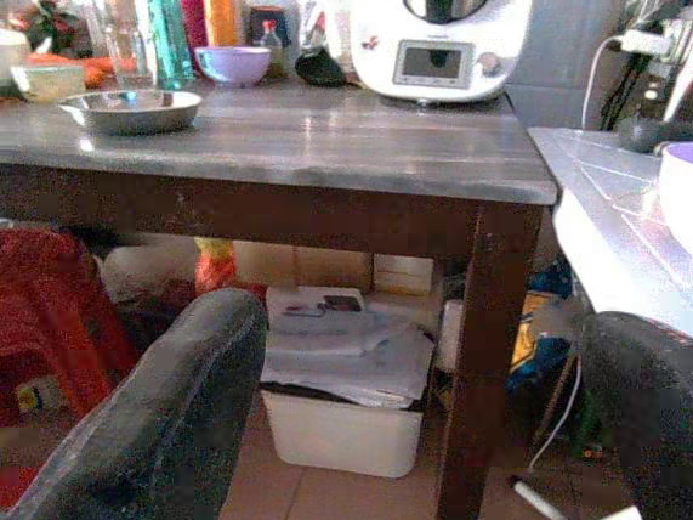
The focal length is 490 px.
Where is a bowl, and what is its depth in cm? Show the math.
Pixel: (231, 66)
Edge pixels: (200, 66), (268, 66)
Size in pixels = 268 - 200 = 68 px
True size ~ 12.2 cm
Depth = focal length * true size / size in pixels = 490 * 12.2 / 68 = 87.9 cm
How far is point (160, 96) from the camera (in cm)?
63.6
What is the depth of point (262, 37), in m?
0.98
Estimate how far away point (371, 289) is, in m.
1.11
